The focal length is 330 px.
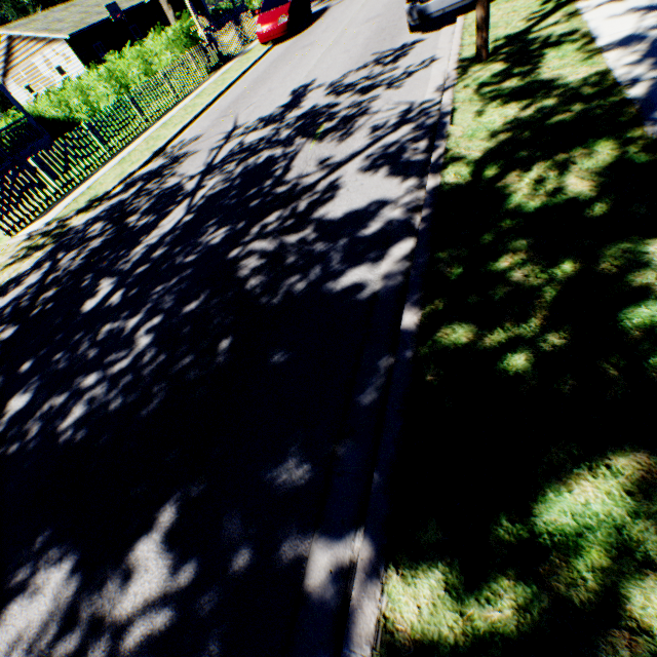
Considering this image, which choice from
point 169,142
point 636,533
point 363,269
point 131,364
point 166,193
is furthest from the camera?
point 169,142

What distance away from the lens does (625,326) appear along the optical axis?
7.22 feet

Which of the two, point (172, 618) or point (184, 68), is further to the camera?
point (184, 68)

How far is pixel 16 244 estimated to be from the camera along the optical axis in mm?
9461

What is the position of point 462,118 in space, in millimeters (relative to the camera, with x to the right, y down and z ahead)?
(1945, -3048, 4770)

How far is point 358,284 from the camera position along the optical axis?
3.53m

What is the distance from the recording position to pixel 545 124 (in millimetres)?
3957

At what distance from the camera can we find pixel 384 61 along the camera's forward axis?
8.25 m

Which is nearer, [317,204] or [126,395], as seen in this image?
[126,395]

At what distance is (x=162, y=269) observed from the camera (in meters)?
5.32

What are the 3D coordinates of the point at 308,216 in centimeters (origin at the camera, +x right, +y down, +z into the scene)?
(-29, -164, 479)

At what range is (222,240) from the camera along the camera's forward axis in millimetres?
5230

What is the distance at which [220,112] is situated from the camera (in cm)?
1120

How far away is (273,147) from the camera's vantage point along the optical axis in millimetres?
7117

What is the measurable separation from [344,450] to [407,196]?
3.29m

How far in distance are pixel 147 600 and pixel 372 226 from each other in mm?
4071

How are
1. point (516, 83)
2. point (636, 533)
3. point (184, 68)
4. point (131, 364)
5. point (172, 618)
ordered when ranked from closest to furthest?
point (636, 533)
point (172, 618)
point (131, 364)
point (516, 83)
point (184, 68)

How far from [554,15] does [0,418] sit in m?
10.9

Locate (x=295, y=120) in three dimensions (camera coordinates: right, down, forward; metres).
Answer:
(-0.79, -4.91, 7.75)

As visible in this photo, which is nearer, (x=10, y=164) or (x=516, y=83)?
(x=516, y=83)

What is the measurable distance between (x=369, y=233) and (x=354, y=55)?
875cm

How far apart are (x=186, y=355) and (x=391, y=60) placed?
345 inches

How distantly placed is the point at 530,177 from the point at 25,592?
234 inches
